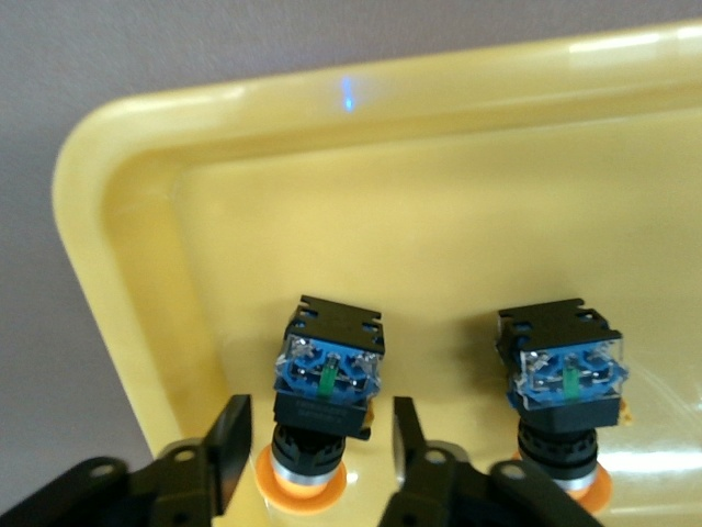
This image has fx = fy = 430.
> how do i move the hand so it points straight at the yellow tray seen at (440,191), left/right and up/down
4.1 centimeters right, 8.7 centimeters up.
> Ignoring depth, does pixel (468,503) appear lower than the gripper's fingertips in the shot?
Yes.
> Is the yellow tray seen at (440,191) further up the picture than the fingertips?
Yes.
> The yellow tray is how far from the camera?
14.9 centimeters.
